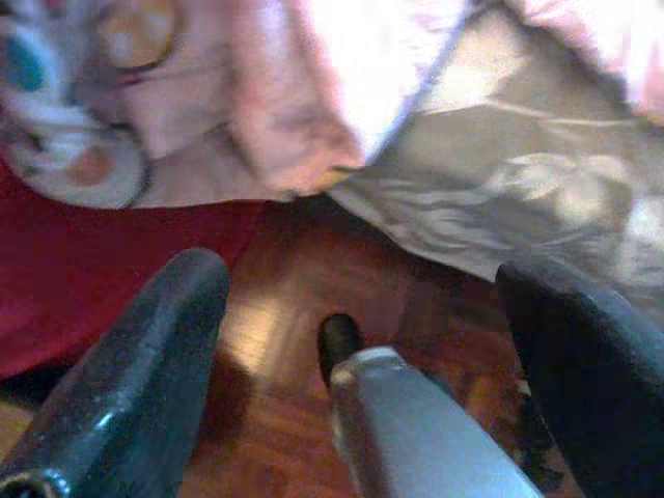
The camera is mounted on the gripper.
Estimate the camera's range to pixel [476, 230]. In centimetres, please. Approximately 37.0 centimetres.
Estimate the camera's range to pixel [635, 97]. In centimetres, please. Approximately 24.5 centimetres.
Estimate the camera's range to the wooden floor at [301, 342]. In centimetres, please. Approximately 63.1 centimetres.
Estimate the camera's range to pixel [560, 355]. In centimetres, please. Approximately 7.6 centimetres.
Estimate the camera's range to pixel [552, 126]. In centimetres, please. Approximately 25.8 centimetres.
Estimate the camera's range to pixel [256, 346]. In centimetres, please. Approximately 62.8 centimetres.
